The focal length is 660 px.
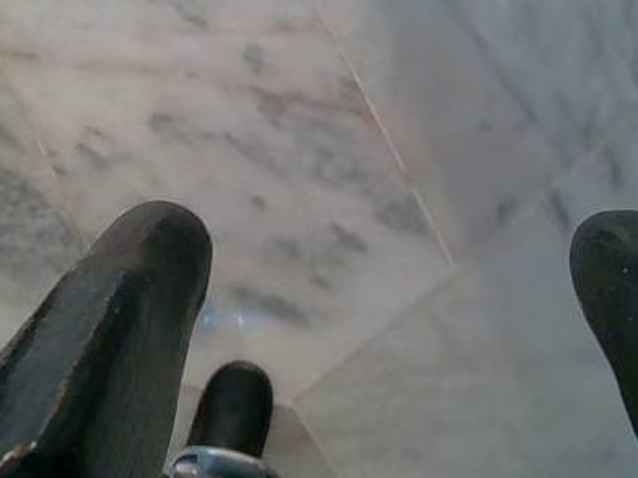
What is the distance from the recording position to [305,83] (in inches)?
26.27

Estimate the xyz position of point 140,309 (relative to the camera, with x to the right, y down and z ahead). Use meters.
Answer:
(-0.019, 0.008, 0.071)

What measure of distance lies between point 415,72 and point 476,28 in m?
0.08

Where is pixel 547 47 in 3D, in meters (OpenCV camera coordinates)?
(0.239, -0.200, 0.679)

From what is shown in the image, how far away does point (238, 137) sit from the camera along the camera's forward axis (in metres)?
0.66

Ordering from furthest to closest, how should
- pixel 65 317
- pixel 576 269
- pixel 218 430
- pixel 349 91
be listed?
pixel 349 91
pixel 218 430
pixel 576 269
pixel 65 317

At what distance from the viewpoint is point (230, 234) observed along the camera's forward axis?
2.176 feet

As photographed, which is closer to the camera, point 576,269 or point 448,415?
point 576,269

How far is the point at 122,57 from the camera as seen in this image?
0.66 m

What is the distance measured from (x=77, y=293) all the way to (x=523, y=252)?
65.0cm

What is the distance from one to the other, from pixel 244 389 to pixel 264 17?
14.75 inches

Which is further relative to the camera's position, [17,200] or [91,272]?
[17,200]

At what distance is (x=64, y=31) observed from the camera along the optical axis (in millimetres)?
659

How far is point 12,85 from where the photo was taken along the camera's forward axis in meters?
0.66

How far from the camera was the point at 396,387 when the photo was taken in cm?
67.1

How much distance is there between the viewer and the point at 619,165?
0.68m

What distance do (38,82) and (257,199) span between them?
0.836ft

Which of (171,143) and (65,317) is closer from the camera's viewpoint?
(65,317)

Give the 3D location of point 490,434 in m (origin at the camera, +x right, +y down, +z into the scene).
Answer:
(0.172, 0.196, 0.677)

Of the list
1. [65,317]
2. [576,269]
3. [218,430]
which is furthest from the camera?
[218,430]

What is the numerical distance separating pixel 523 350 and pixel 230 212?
1.076 ft

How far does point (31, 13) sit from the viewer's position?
2.159ft

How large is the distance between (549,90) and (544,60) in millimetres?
31
